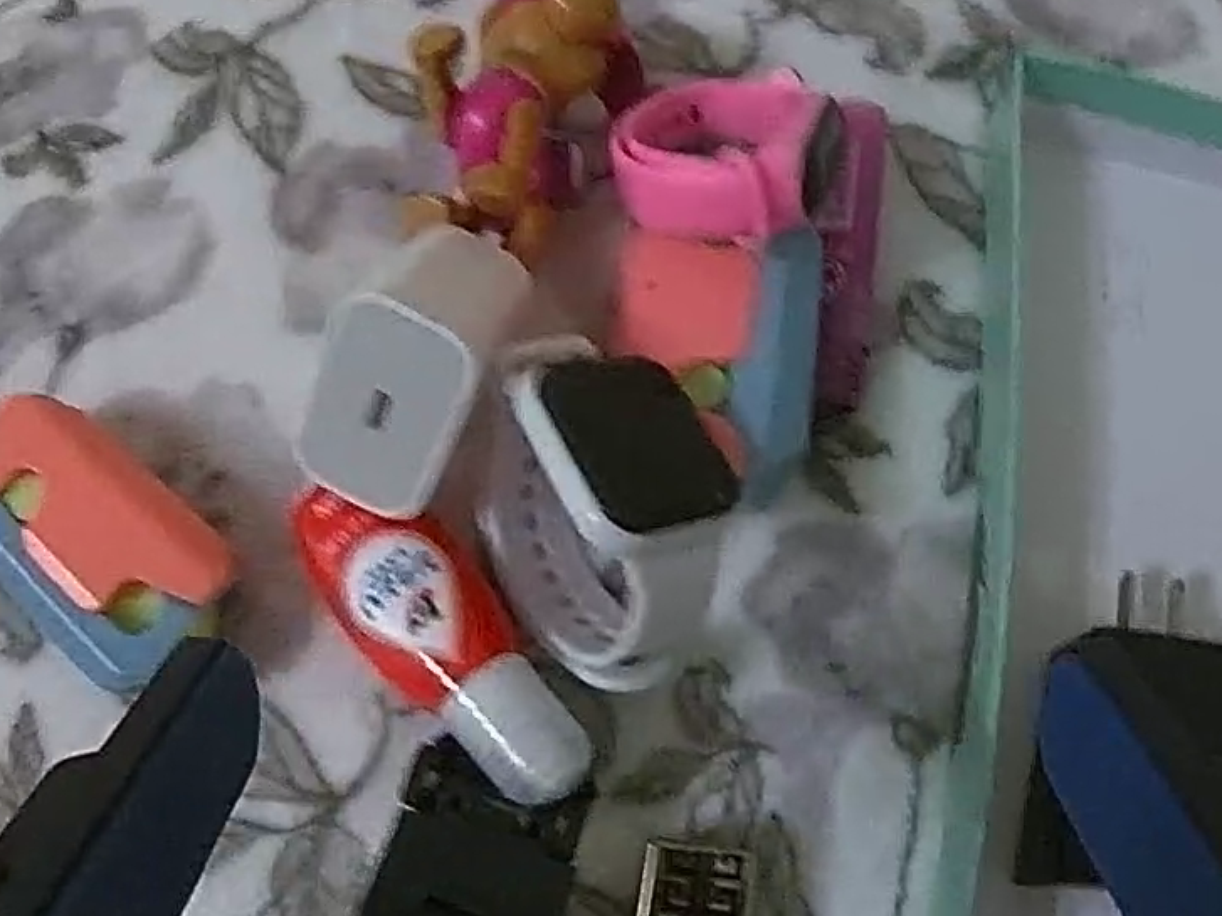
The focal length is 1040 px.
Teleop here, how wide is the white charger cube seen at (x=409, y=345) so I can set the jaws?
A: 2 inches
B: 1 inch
B
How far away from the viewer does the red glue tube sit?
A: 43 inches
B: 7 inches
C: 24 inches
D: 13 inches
B
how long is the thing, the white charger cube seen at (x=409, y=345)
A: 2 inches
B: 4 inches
A
